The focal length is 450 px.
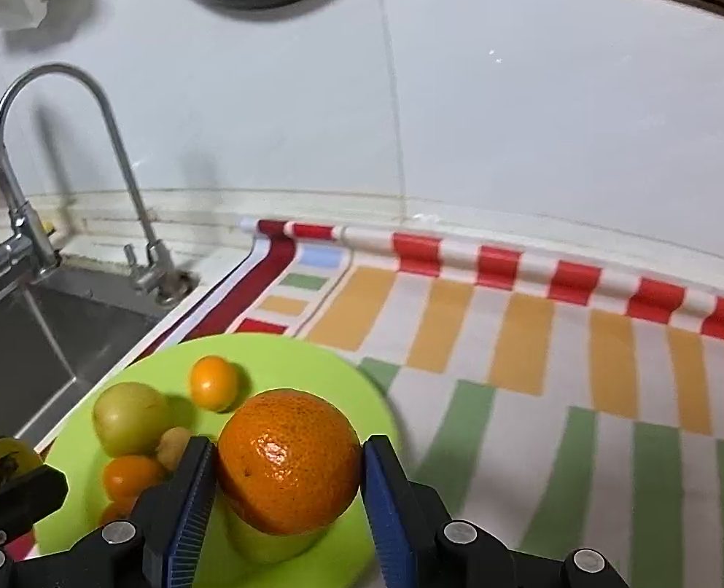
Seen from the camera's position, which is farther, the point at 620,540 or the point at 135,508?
the point at 620,540

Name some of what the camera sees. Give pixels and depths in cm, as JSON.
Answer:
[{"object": "orange mandarin", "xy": [289, 460], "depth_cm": 10.4}]

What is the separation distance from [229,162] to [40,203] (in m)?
0.43

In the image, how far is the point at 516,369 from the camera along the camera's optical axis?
0.967 feet

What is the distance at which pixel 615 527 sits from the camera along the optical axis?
0.19 meters

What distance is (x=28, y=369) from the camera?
0.53 meters

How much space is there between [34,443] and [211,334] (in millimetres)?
424

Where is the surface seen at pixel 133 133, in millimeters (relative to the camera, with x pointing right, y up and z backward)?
(-256, 192, -449)

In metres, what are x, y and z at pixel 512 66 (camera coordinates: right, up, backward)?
(0.115, 0.164, -0.284)

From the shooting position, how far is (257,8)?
31.4 centimetres

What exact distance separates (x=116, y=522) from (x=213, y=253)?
42.1cm

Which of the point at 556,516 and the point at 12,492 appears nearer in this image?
the point at 12,492

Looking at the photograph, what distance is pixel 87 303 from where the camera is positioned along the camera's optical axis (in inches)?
17.57

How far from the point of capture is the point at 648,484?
0.21 meters

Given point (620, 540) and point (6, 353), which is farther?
point (6, 353)

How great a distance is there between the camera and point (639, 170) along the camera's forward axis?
0.937ft

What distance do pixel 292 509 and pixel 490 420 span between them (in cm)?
18.9

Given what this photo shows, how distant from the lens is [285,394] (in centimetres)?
11.9
